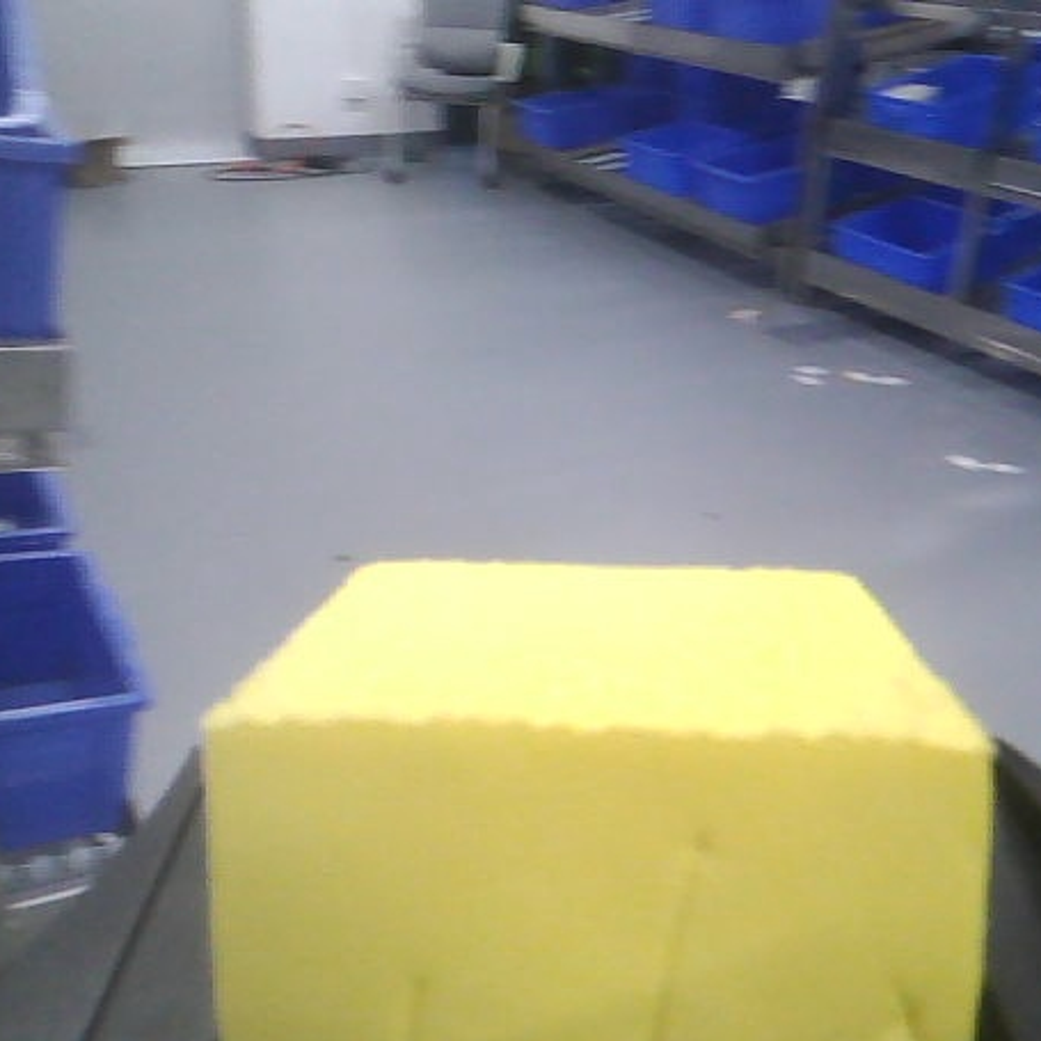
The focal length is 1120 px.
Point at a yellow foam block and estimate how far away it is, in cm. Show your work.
Location: (598, 847)
Edges: (209, 829), (991, 829)
Apparent size = 991 - 209 = 782 px
Physical size ≈ 5.3 cm
Depth = focal length · physical size / apparent size = 1120 · 5.3 / 782 = 7.6 cm
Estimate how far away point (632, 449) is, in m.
2.547
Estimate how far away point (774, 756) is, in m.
0.075
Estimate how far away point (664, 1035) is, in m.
0.078
